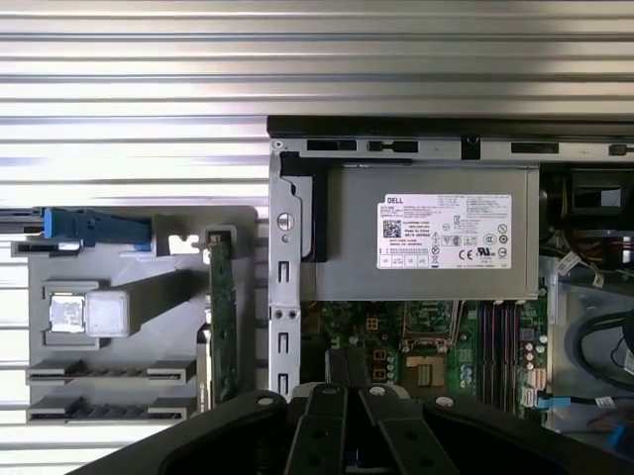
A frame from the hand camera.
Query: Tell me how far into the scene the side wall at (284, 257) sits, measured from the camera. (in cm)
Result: The depth of the side wall at (284, 257) is 20.7 centimeters.
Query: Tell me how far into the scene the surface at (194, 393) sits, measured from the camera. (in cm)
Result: The depth of the surface at (194, 393) is 37.1 centimeters.
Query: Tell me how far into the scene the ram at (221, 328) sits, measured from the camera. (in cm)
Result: The depth of the ram at (221, 328) is 31.6 centimeters.
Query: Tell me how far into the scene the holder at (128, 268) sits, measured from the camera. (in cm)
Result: The depth of the holder at (128, 268) is 37.0 centimeters.
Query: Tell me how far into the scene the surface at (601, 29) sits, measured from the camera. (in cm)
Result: The depth of the surface at (601, 29) is 36.9 centimeters.
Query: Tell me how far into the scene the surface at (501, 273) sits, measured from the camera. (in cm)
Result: The depth of the surface at (501, 273) is 22.5 centimeters.
